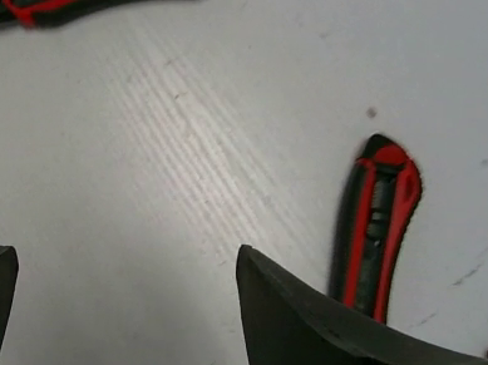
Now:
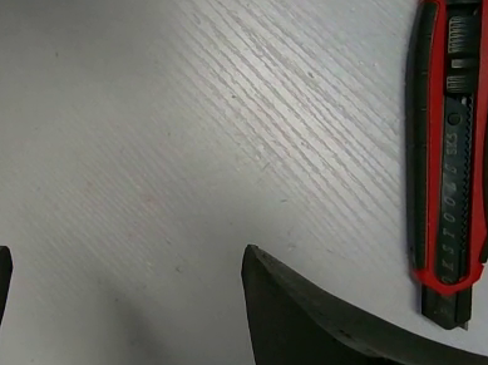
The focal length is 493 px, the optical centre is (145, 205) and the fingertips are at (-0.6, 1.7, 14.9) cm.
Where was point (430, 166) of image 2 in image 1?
[347, 288]
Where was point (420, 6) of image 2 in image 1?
[356, 166]
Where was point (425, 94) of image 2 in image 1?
[351, 232]
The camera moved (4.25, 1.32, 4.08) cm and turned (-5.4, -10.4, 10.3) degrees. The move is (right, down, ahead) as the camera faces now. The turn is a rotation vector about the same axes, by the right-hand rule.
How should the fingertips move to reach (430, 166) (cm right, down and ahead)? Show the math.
Match in image 1: (347, 288)
Lens distortion: small
With the camera's turn undone = (347, 288) rotated by (5.4, 10.4, -10.3) degrees = (467, 198)
Parallax in x = 467 − 430 = 37 px
Pixels from centre = 467 − 145 = 322 px
Depth = (focal length × move right − pixels from centre × move ahead) ÷ parallax = (493 × 4.25 − 322 × 4.08) ÷ 37 = (2095.25 − 1313.76) ÷ 37 = 781.49 ÷ 37 = 21.1 cm
Right of the camera = (x − centre x) × depth ÷ focal length = (430 − 145) × 21.1 ÷ 493 = 12.2 cm
Down from the camera = (y − centre y) × depth ÷ focal length = (166 − 205) × 21.1 ÷ 493 = -1.7 cm
From the fingertips = (right, down, depth) − fingertips = (12.2, -1.7, 21.1) − (-0.6, 1.7, 14.9) = (12.8, -3.4, 6.2) cm
Is that point where the fingertips would close? no
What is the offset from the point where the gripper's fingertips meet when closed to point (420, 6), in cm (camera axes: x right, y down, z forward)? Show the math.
Match in image 1: (356, 166)
Lens distortion: small
With the camera's turn undone = (356, 166) rotated by (5.4, 10.4, -10.3) degrees = (460, 62)
Parallax in y = 62 − 6 = 56 px
Pixels from centre = 62 − 205 = -143 px
Depth = (focal length × move down − pixels from centre × move ahead) ÷ parallax = (493 × 1.32 − (-143) × 4.08) ÷ 56 = (650.76 − (-583.44)) ÷ 56 = 1234.2 ÷ 56 = 22.0 cm
Right of the camera ≈ 12.4 cm
Down from the camera ≈ -9.0 cm
From the fingertips = (right, down, depth) − fingertips = (12.4, -9.0, 22.0) − (-0.6, 1.7, 14.9) = (13.0, -10.7, 7.1) cm
Is that point where the fingertips would close? no
